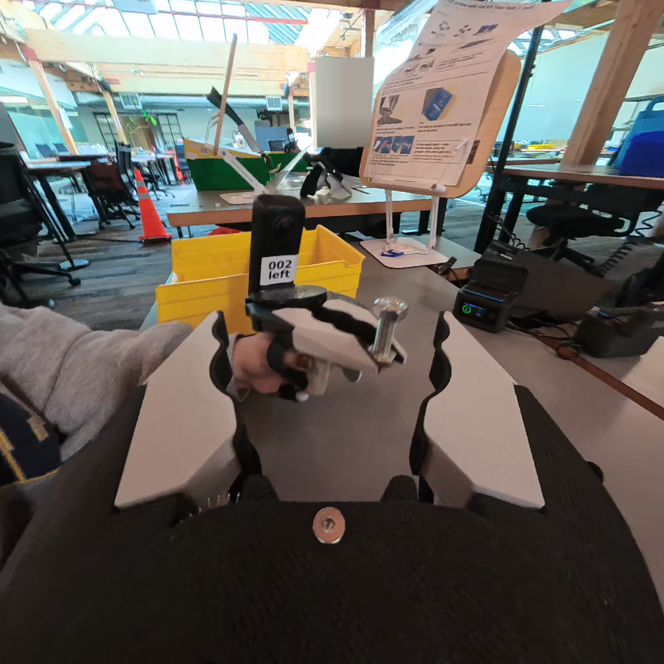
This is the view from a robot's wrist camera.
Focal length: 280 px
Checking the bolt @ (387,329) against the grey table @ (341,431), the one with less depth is the bolt.
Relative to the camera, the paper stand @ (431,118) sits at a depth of 58.2 centimetres.
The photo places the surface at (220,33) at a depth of 488.2 centimetres.
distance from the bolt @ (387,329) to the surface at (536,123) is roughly 522.7 centimetres
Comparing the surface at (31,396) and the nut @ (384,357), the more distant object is the surface at (31,396).
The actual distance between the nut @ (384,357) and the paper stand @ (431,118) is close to 64.6 centimetres.
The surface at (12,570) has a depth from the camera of 18.8 centimetres.
